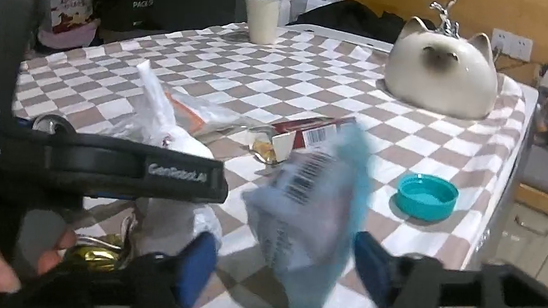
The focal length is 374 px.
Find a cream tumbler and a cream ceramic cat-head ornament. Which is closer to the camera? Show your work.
Cream tumbler: pixel (262, 18), depth ≈ 76.1 cm
Cream ceramic cat-head ornament: pixel (443, 78), depth ≈ 48.1 cm
Compare the depths: 48.1 < 76.1
Closer to the camera: cream ceramic cat-head ornament
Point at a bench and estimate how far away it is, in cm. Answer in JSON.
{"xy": [199, 60], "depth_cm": 64.1}
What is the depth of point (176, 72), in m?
0.56
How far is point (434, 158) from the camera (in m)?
0.37
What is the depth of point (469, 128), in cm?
45.6
